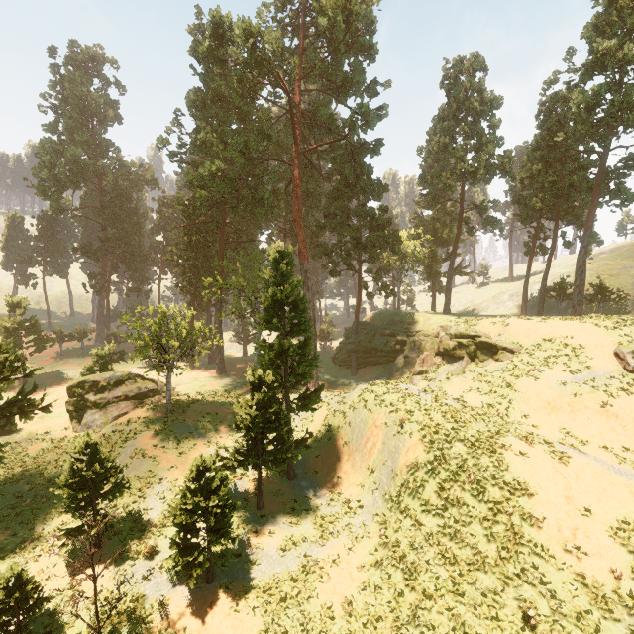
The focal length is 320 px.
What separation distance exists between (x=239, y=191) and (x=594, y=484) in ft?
112

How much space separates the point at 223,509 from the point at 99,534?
850 cm

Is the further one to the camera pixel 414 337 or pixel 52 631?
pixel 414 337

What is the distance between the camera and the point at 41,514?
1947cm

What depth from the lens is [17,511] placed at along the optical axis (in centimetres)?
1977

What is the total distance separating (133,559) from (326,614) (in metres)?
9.88

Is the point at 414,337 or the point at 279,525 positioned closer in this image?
the point at 279,525

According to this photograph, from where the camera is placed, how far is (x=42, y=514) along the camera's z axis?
1948 cm

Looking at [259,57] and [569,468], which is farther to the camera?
[259,57]

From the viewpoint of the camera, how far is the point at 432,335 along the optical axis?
3553 centimetres

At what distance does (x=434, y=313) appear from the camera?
4219cm

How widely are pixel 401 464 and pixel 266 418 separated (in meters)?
8.49

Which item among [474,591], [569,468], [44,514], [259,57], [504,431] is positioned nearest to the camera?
[474,591]

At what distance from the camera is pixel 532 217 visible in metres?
35.9

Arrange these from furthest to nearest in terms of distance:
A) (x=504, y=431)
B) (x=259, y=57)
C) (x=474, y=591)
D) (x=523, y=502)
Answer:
1. (x=259, y=57)
2. (x=504, y=431)
3. (x=523, y=502)
4. (x=474, y=591)

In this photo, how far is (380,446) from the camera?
68.5 feet

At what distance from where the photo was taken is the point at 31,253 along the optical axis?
67.0 m

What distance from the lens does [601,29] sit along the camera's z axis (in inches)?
976

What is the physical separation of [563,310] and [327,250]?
107 feet

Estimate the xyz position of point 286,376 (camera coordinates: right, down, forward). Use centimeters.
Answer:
(-202, 401, 2122)

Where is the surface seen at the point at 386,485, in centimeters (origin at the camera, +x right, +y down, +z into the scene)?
(419, 1013, 1902)

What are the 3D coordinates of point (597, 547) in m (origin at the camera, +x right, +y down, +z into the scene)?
(10.85, 8.90, 12.25)

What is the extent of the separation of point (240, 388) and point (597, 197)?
40015 mm
